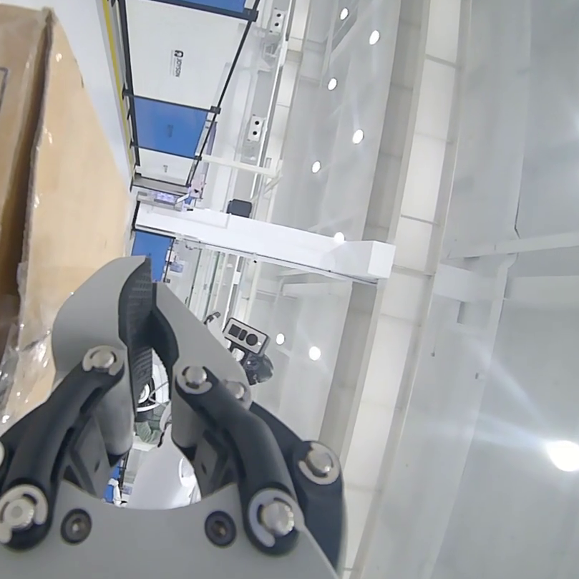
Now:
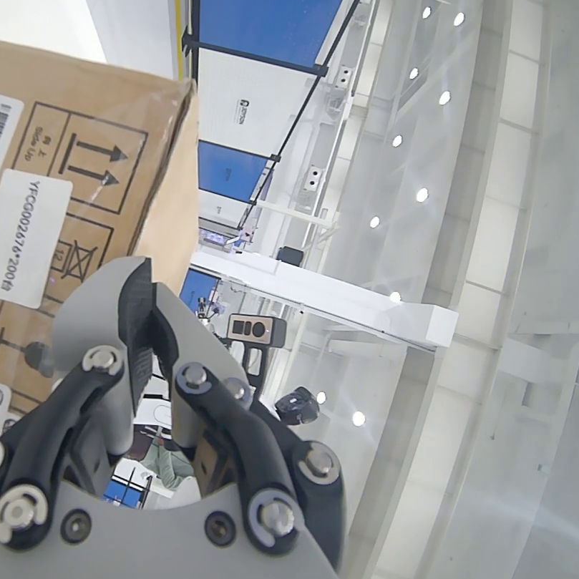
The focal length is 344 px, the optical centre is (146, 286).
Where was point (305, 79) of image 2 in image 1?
[236, 24]
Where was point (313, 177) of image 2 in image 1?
[256, 127]
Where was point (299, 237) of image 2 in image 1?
[247, 189]
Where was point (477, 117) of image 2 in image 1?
[406, 54]
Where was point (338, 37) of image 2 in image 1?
out of view
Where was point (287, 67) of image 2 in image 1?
[217, 13]
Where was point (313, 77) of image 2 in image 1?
[245, 22]
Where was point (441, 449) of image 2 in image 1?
[389, 370]
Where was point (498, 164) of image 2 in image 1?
[426, 100]
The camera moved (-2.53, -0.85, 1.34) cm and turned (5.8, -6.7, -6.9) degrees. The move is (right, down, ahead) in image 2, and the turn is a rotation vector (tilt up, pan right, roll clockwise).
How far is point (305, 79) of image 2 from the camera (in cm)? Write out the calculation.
In image 1: (236, 24)
Lens distortion: too large to triangulate
Depth ≈ 261.8 cm
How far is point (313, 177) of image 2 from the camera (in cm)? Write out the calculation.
In image 1: (256, 127)
Lens distortion: small
With the camera's turn undone = (256, 127) rotated by (-5.8, 6.7, 6.9) degrees = (314, 178)
Disparity in x = 314 - 313 = 1 px, too small to triangulate
Depth ≈ 506.3 cm
